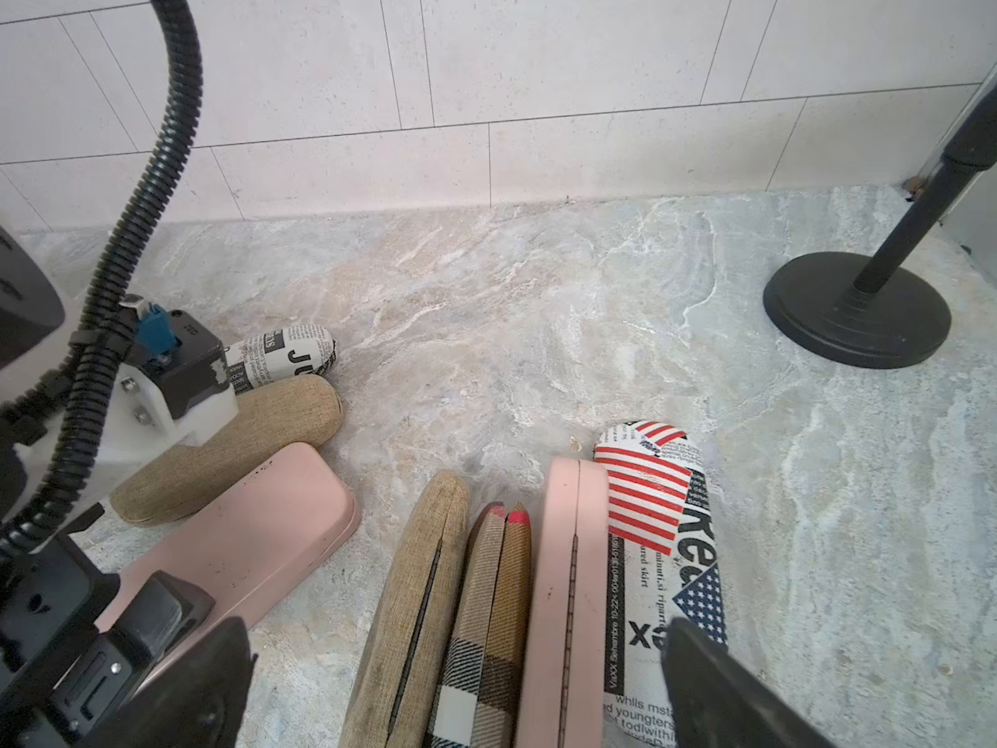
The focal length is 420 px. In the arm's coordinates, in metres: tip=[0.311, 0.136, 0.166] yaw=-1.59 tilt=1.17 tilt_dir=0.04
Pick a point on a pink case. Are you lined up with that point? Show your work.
Pink case: pixel (263, 536)
Where the gripper would land if it went straight down: (484, 701)
Gap right in the image ≈ -0.133 m
Gap up in the image ≈ 0.082 m
Image right, in the arm's axes = (cos(yaw), sin(yaw)) = (cos(-1.59), sin(-1.59)) = (-0.019, -1.000)
Image up, in the arm's axes = (-sin(yaw), cos(yaw)) = (1.000, -0.019)
Move = gap right * image right + gap up * image up = -0.133 * (-0.019, -1.000) + 0.082 * (1.000, -0.019) = (0.085, 0.131) m
Goal = tip + move = (0.311, 0.136) + (0.085, 0.131) = (0.396, 0.267) m
Distance to move = sqrt(0.085^2 + 0.131^2) = 0.156 m
Lined up (within 0.02 m)? 0.156 >= 0.02, so no
